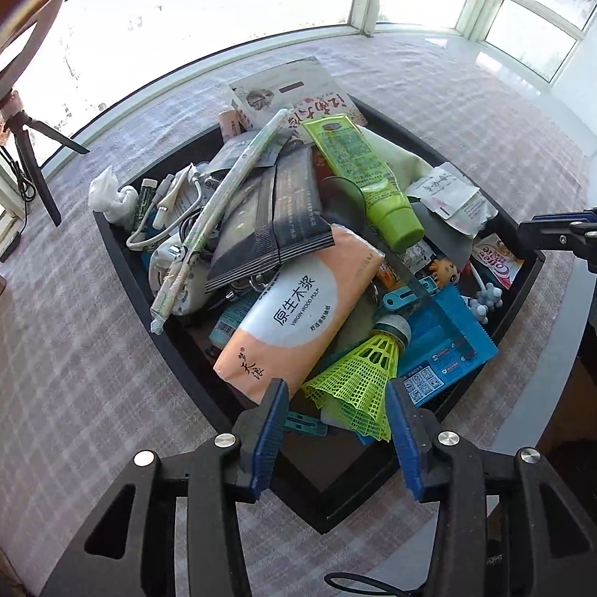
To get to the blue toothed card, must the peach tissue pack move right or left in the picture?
Right

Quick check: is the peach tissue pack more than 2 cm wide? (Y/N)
Y

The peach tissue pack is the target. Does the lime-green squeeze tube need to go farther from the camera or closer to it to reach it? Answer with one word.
Closer

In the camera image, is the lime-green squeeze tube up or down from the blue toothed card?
Up

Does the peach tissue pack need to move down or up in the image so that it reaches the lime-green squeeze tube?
Up

